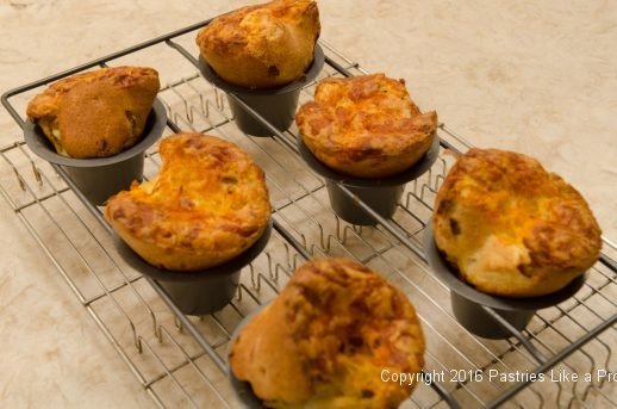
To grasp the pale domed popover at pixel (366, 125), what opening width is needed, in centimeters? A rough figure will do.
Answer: 9 cm
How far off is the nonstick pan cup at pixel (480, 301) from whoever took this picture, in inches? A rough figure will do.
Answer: 28 in
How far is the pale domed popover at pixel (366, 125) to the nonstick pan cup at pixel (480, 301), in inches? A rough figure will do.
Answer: 6 in
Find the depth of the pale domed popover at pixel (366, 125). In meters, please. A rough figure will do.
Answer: 0.80 m
